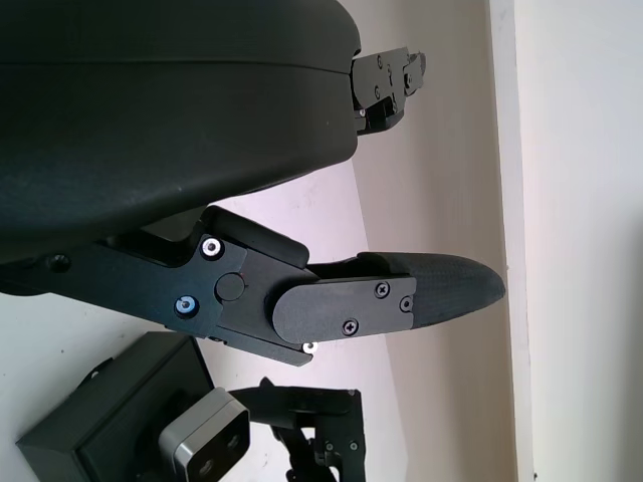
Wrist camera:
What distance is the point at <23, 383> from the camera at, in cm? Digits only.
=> 17.6
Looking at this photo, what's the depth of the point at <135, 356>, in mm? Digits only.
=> 215
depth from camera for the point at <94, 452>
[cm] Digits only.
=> 16.3
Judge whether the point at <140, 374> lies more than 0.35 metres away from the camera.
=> no
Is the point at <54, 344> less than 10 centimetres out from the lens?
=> no
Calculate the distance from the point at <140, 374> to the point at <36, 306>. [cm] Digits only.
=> 5.8
